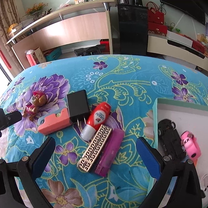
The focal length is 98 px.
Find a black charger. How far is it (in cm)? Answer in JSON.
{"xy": [77, 105], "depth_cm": 17.2}
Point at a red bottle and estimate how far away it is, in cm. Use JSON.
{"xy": [98, 118], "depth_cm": 16.2}
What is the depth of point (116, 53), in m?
1.186
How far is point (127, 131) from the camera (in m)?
0.159
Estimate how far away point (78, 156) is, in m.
0.146
